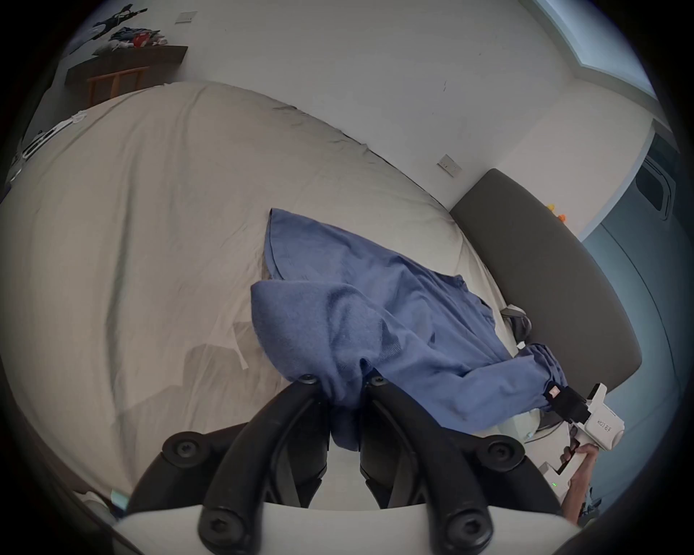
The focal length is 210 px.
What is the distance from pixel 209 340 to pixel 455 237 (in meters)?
1.017

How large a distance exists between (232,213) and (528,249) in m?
1.157

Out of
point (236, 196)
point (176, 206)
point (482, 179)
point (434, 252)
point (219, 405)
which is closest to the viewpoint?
point (219, 405)

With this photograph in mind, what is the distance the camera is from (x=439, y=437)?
49mm

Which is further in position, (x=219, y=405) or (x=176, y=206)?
(x=176, y=206)

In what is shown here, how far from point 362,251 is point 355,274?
49 mm

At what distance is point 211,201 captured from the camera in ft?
0.786

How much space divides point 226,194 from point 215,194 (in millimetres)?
19

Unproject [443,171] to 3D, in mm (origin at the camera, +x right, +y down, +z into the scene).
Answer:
(665, -740, 1201)

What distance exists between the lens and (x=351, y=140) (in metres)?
1.004

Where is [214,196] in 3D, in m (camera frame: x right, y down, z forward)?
(-0.196, -0.122, 0.248)

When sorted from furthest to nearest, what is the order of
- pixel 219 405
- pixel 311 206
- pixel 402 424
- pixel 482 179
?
1. pixel 482 179
2. pixel 311 206
3. pixel 219 405
4. pixel 402 424

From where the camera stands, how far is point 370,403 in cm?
7.6

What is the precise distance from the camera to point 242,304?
193 millimetres

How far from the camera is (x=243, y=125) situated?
0.447 m

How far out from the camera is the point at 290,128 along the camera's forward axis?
0.623 m

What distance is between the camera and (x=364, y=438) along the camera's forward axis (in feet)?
0.252

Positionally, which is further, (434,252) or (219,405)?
(434,252)

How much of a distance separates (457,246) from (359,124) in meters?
0.907

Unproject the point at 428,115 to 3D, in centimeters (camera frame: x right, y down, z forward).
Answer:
(49.2, -98.9, 93.1)

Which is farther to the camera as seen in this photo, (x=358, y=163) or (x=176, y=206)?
(x=358, y=163)

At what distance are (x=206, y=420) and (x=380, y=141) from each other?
140.9 cm

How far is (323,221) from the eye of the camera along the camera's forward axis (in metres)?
0.360
